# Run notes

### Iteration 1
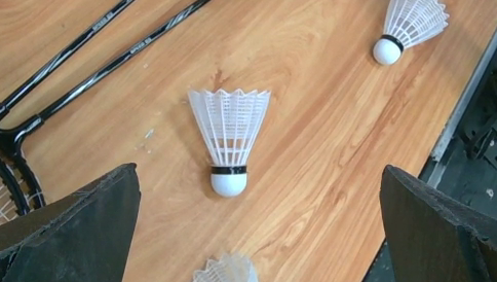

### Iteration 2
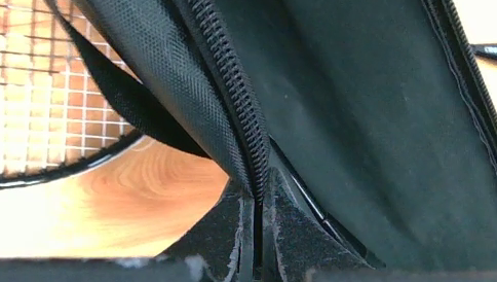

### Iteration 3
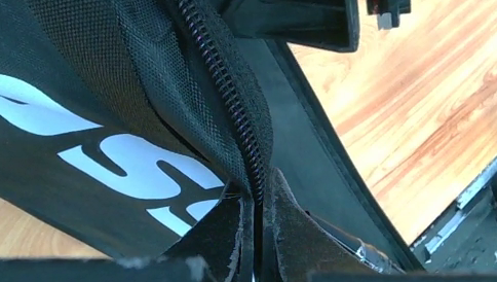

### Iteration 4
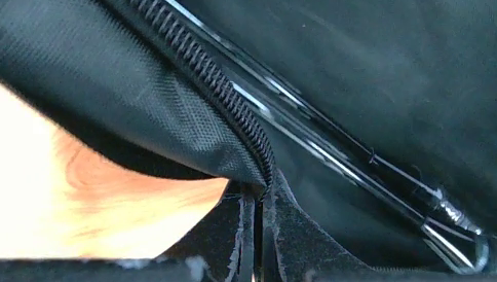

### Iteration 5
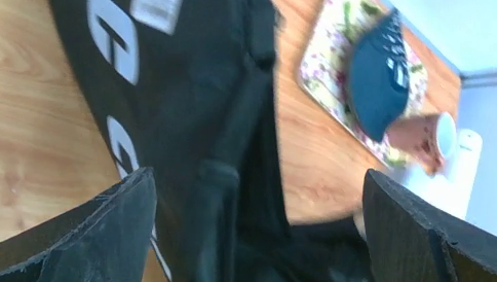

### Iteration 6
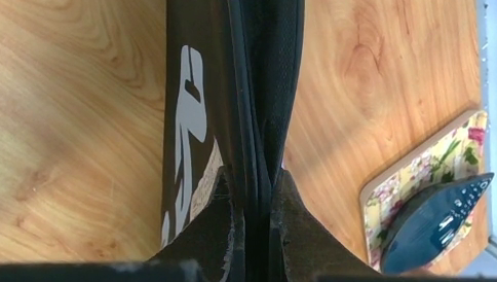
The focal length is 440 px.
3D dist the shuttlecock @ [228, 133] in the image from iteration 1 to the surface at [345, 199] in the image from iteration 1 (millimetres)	135
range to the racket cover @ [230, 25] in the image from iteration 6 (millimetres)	107
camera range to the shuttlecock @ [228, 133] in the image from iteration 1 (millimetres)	316
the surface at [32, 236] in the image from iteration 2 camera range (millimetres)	226
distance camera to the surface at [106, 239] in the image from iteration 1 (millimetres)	119
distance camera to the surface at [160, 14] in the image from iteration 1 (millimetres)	357
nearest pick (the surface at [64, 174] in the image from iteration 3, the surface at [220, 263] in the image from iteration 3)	surface at [220, 263] in the image from iteration 3
